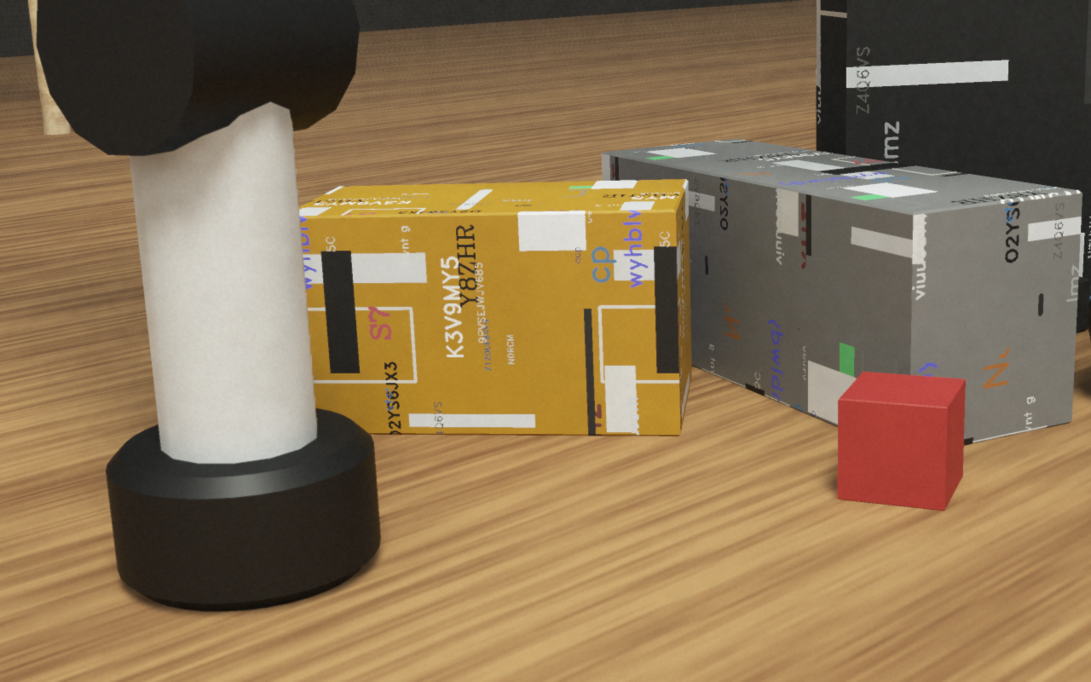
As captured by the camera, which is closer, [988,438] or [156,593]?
[156,593]

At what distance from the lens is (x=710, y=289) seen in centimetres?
55.1

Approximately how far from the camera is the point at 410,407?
1.637ft

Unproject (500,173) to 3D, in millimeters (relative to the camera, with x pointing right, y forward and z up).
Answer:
(-34, 1145, 129)

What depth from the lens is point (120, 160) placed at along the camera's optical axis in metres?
1.338

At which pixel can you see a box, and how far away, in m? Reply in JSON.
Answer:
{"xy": [501, 307], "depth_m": 0.486}

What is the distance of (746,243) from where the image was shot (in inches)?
20.64

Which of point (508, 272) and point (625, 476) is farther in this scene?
point (508, 272)

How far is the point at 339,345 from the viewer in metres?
0.497

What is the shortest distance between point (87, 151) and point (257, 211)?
1141 millimetres

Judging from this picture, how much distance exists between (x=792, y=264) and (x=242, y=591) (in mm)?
226

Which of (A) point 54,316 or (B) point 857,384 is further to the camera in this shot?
(A) point 54,316

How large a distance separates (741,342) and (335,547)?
21.2 centimetres

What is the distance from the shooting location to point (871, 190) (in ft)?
1.586

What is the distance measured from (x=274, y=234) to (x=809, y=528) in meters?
0.164

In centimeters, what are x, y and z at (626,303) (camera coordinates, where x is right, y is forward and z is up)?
(2.6, 47.9, 1.2)

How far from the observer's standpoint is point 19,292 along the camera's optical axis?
768 millimetres

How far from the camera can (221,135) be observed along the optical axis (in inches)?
13.80
